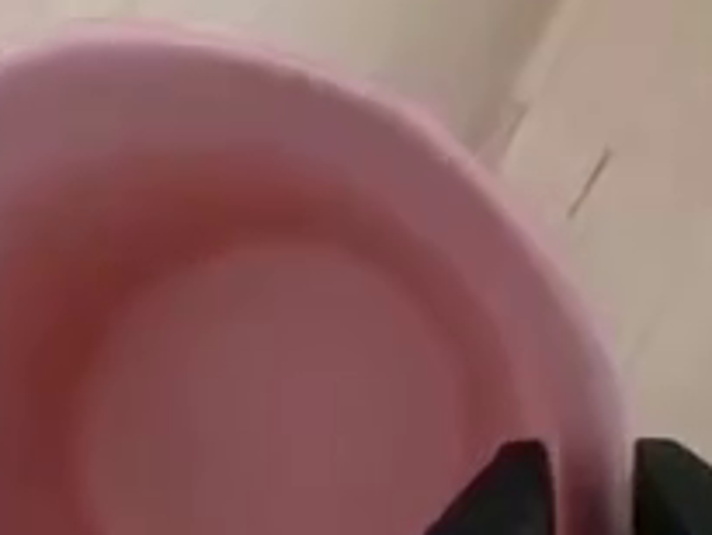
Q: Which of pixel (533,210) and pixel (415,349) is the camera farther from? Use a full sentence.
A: Between pixel (533,210) and pixel (415,349), the more distant from the lens is pixel (533,210).
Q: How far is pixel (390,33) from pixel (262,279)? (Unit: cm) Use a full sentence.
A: The distance from pixel (390,33) to pixel (262,279) is 6.8 centimeters.
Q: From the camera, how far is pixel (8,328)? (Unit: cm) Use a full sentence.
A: From the lens, pixel (8,328) is about 13.1 centimeters away.
